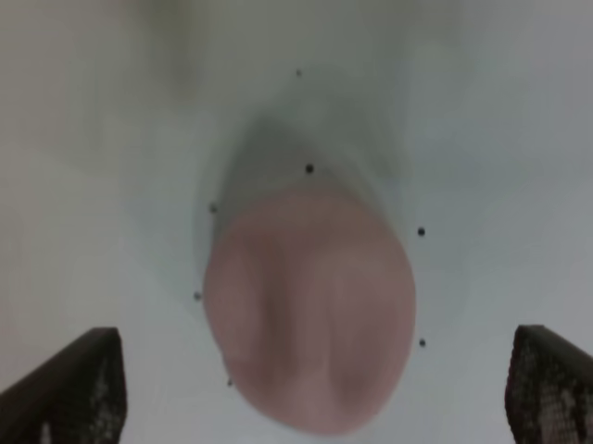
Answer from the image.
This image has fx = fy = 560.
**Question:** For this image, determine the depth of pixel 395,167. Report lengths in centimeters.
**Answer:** Approximately 18.3 cm

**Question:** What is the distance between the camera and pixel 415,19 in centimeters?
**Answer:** Approximately 17.3 cm

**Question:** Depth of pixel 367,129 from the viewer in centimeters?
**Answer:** Approximately 18.0 cm

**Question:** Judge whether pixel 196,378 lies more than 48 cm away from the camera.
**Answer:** No

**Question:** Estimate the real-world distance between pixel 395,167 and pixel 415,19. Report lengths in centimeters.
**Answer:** Approximately 4.5 cm

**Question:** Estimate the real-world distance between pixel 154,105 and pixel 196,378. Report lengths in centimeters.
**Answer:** Approximately 9.5 cm

